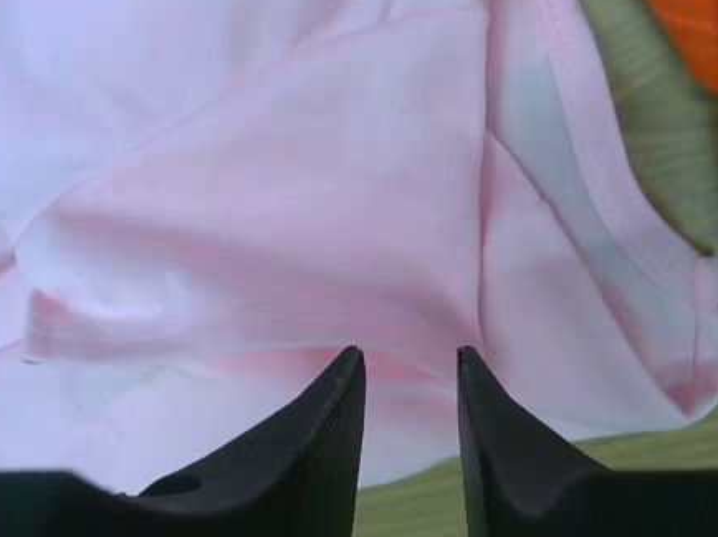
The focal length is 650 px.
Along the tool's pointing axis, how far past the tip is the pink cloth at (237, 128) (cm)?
9.5
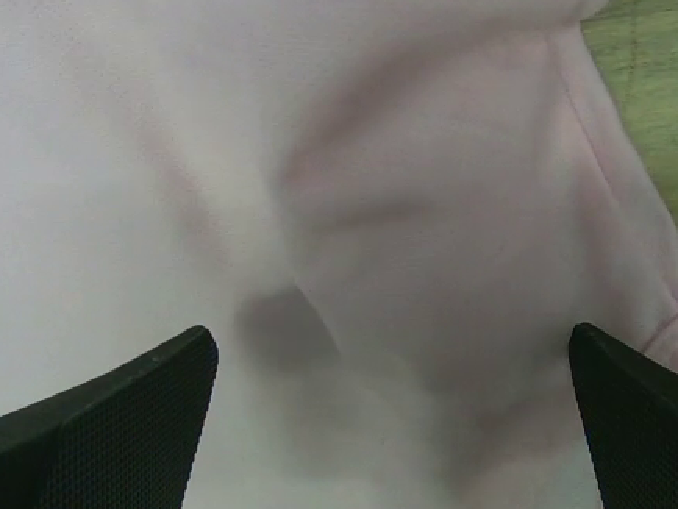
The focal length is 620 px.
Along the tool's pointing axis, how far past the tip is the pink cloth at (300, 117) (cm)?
3.6
